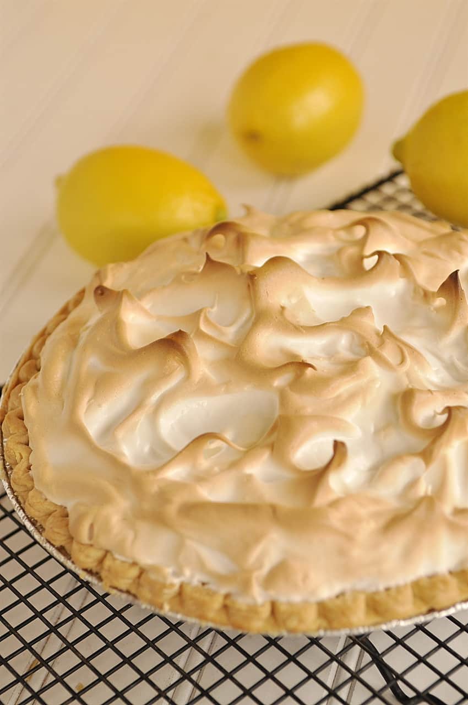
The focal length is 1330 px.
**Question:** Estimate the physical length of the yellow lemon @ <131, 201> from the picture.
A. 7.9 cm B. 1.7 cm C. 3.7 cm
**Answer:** A

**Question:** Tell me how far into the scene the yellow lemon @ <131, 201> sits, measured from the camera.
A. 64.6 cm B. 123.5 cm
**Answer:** A

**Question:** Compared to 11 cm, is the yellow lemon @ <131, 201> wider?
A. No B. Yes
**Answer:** A

